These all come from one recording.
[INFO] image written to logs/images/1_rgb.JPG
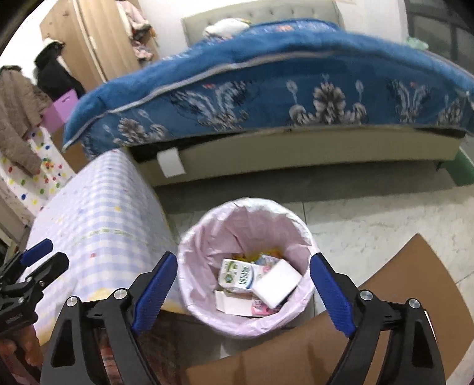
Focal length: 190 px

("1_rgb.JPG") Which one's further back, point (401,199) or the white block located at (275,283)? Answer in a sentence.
Of point (401,199) and the white block located at (275,283), the more remote from the camera is point (401,199).
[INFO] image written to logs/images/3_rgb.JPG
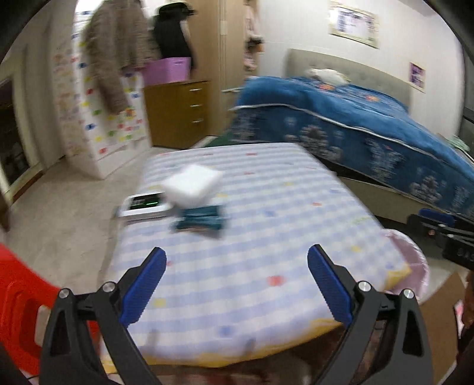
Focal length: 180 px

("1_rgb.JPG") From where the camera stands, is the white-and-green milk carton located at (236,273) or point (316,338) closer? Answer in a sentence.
The white-and-green milk carton located at (236,273) and point (316,338) differ in depth, and the closer of them is point (316,338).
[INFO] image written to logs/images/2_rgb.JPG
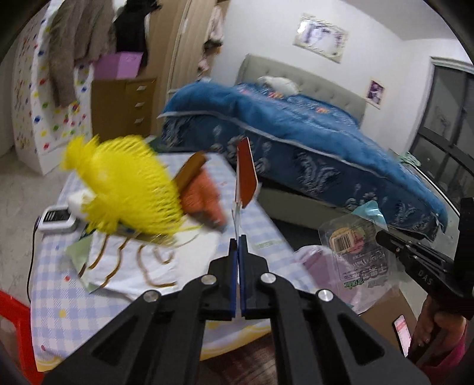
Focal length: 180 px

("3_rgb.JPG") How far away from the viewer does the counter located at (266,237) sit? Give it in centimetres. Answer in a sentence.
From the look of it, the counter located at (266,237) is 25.8 cm from the camera.
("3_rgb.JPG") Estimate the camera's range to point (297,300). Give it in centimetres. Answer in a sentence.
Relative to the camera, point (297,300) sits at a depth of 18.1 cm.
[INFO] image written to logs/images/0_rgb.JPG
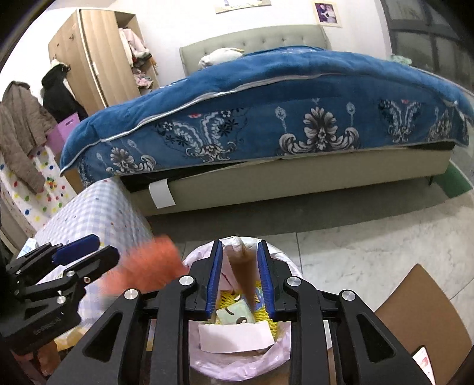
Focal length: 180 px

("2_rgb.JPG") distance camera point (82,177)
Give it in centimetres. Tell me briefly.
The distance between the lens and point (82,177) is 13.9 cm.
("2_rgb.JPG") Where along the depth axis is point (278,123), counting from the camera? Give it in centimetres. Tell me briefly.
The image puts point (278,123) at a depth of 57.9 cm.
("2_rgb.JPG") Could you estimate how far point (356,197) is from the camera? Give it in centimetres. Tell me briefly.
The z-distance from the camera to point (356,197) is 66.7 cm.
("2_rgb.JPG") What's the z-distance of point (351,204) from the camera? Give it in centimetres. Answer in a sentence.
From the look of it, point (351,204) is 69.7 cm from the camera.
